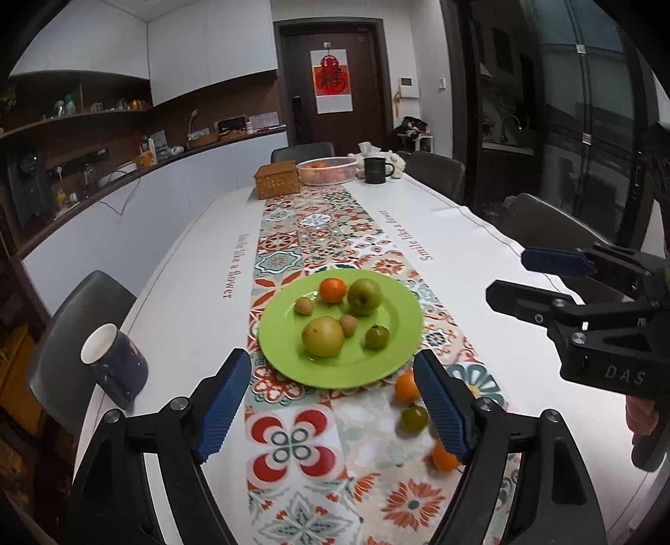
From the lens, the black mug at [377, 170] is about thirty-five inches away.
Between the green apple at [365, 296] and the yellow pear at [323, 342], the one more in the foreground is the yellow pear.
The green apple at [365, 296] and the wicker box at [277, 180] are twenty-eight inches apart.
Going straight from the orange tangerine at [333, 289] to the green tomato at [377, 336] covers four inches.
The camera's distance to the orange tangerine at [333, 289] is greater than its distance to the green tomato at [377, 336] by three inches.
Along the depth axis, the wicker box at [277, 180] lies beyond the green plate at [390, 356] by twenty-three inches.
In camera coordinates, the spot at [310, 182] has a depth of thirty-nine inches.
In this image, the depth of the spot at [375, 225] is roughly twenty-four inches.
